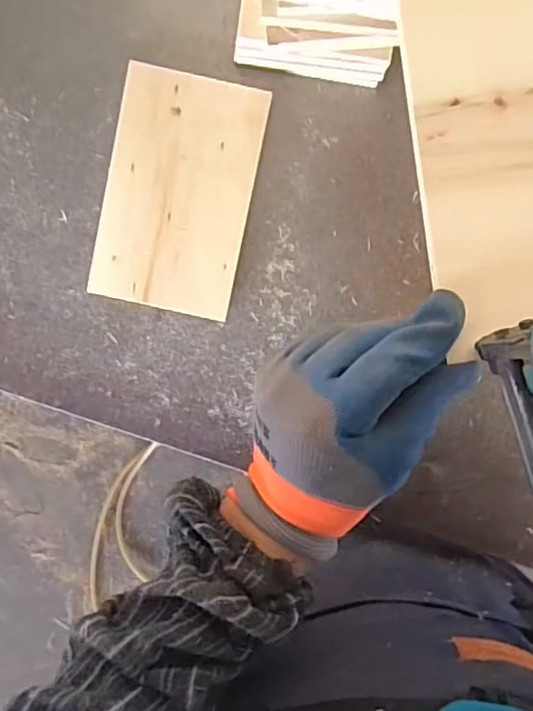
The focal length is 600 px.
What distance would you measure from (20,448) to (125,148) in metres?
1.000

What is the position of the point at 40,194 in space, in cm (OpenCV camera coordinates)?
(-18.5, -13.2, 50.3)

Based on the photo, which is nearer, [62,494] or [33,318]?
[33,318]

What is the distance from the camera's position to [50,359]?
516 millimetres

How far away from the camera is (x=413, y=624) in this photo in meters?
0.382

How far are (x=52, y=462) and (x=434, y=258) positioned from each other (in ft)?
3.828

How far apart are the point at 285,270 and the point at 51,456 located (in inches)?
38.65

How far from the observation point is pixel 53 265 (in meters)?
0.509

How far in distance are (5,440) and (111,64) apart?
3.342 feet

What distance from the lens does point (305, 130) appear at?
1.632ft

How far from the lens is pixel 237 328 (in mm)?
506

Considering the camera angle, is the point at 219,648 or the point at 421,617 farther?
the point at 421,617

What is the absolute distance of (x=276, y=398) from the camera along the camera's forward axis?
30.4cm

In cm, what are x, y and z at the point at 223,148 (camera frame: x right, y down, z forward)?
(-3.4, -16.6, 49.1)

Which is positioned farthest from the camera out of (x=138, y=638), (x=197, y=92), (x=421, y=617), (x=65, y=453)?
(x=65, y=453)

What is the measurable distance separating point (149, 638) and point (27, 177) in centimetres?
37.9

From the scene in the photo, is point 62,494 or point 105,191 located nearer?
point 105,191

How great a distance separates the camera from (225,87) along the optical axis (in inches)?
19.30

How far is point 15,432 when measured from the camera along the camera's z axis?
1320 millimetres

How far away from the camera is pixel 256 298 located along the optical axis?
0.504 metres

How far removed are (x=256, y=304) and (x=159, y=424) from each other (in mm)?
132

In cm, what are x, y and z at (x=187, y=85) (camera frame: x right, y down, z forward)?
(-6.3, -21.5, 49.0)

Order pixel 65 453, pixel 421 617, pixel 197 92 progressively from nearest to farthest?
1. pixel 421 617
2. pixel 197 92
3. pixel 65 453
